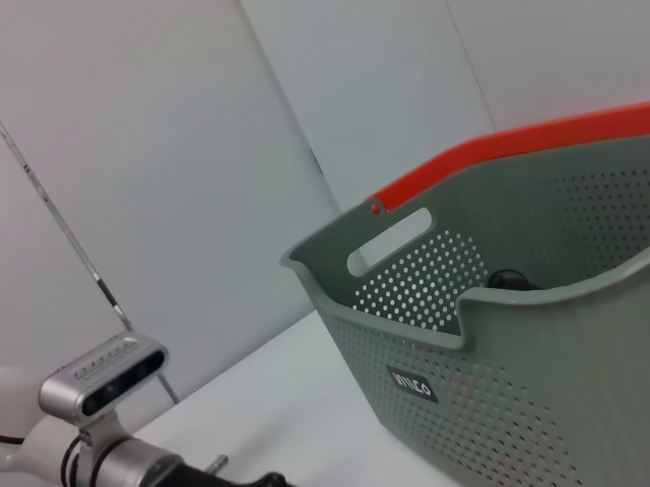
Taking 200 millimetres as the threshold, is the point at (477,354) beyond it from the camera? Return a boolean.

True

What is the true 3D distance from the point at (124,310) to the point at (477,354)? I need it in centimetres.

66.3 centimetres

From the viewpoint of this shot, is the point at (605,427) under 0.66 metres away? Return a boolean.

True

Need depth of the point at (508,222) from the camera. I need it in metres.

0.641 metres

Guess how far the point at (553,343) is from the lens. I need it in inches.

11.5 inches

